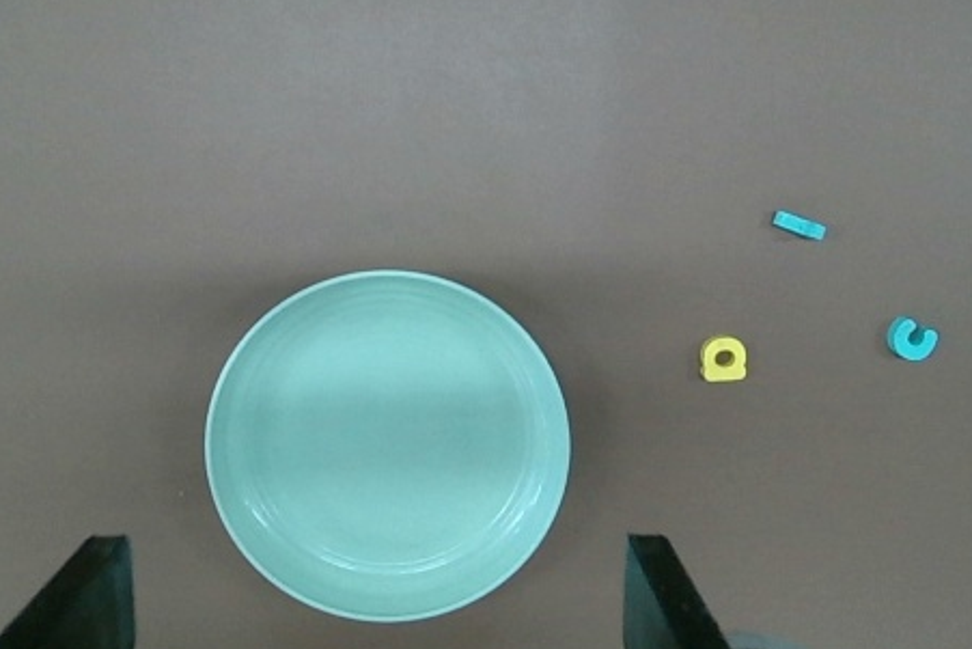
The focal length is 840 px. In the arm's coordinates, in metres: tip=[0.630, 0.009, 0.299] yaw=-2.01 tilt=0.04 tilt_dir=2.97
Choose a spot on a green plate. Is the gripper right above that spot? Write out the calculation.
Green plate: at (391, 434)
Going straight down, the gripper lands at: (408, 285)
Offset right in the image ~ -0.012 m
Offset up in the image ~ -0.087 m
Image right, in the arm's axes = (cos(yaw), sin(yaw)) = (cos(-2.01), sin(-2.01)) = (-0.425, -0.905)
Image up, in the arm's axes = (-sin(yaw), cos(yaw)) = (0.905, -0.425)
Move = offset right * image right + offset up * image up = -0.012 * (-0.425, -0.905) + (-0.087) * (0.905, -0.425) = (-0.074, 0.048) m
Goal = tip + move = (0.630, 0.009) + (-0.074, 0.048) = (0.556, 0.057) m
Length of the move = sqrt((-0.074)**2 + 0.048**2) = 0.088 m
Lined up (within 0.02 m)? 0.088 >= 0.02, so no
